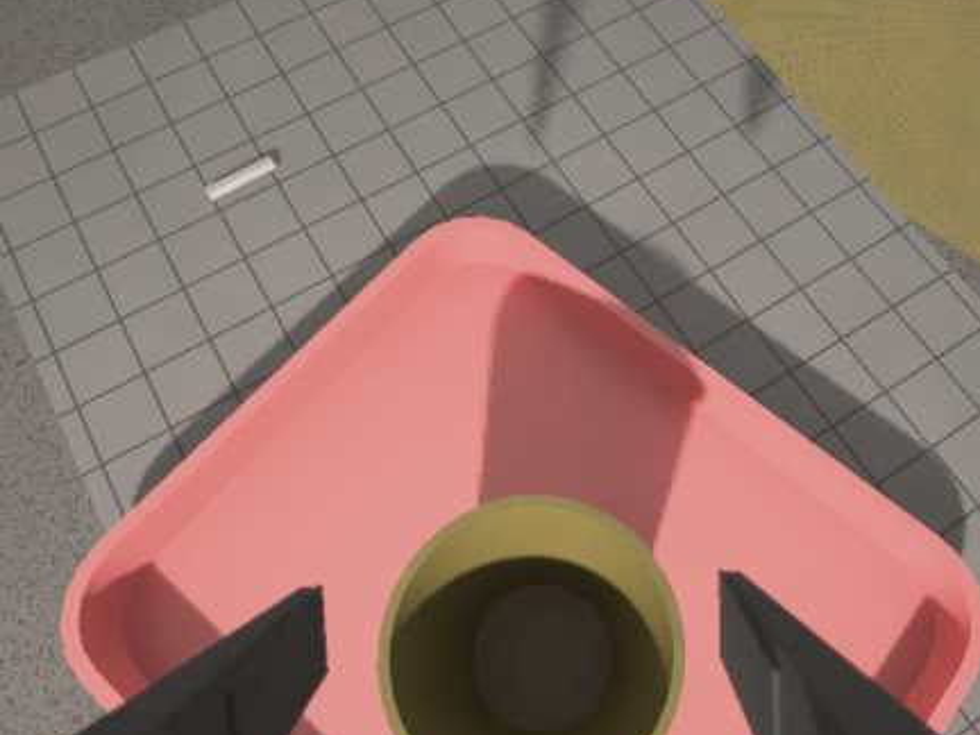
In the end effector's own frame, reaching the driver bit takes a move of 133mm to the left, 109mm up and 211mm forward.
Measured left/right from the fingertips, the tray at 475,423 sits 27mm to the left.
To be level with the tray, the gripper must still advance 163mm.
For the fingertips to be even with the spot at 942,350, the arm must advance 180mm.
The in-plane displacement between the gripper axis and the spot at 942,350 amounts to 161mm to the right and 36mm up.
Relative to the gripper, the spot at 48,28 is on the left.
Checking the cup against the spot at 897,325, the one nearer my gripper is the cup.
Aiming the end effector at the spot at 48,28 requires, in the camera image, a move up.
